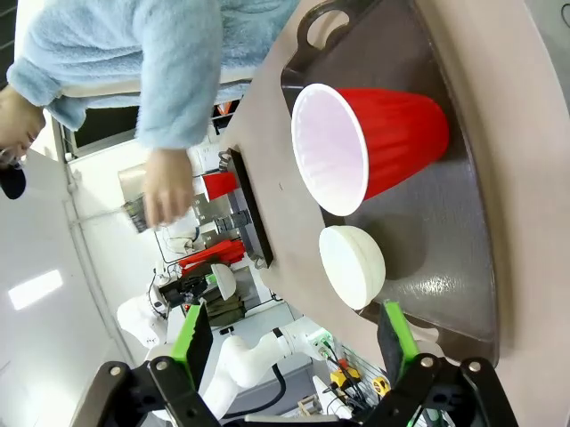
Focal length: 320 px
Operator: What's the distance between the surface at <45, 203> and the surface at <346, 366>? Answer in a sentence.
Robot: The real-world distance between the surface at <45, 203> and the surface at <346, 366> is approximately 3854 mm.
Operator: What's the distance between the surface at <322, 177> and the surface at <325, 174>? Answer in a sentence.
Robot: The real-world distance between the surface at <322, 177> and the surface at <325, 174> is approximately 3 mm.
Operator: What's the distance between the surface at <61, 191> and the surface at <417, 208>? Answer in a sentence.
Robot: The real-world distance between the surface at <61, 191> and the surface at <417, 208> is approximately 4622 mm.
